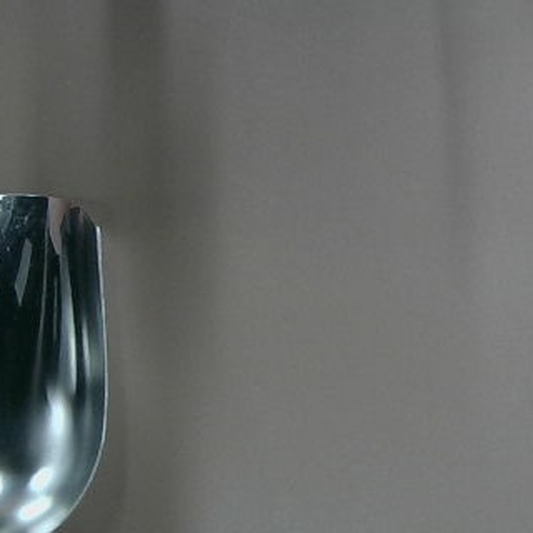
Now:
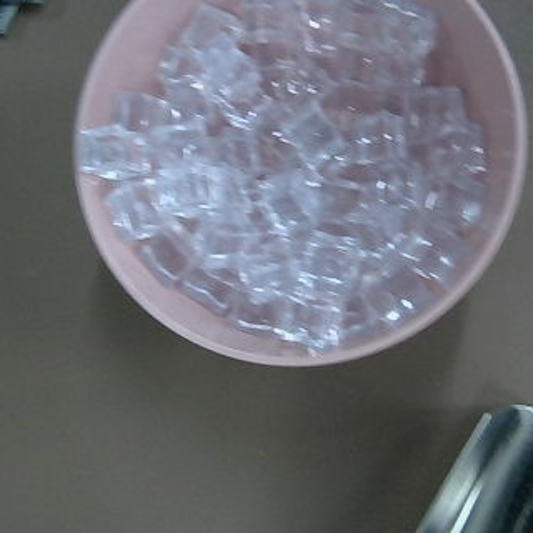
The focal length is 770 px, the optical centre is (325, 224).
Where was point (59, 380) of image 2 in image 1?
out of view
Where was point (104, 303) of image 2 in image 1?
out of view
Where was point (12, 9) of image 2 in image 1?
out of view
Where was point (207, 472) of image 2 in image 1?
out of view
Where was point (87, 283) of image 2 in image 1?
out of view
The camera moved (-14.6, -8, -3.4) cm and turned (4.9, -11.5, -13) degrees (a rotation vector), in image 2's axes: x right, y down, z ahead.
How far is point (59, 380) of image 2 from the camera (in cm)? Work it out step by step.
Match in image 1: out of view, so can't triangulate
Depth ≈ 42.8 cm
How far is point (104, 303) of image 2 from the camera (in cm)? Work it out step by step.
Match in image 1: out of view, so can't triangulate
Depth ≈ 43.2 cm
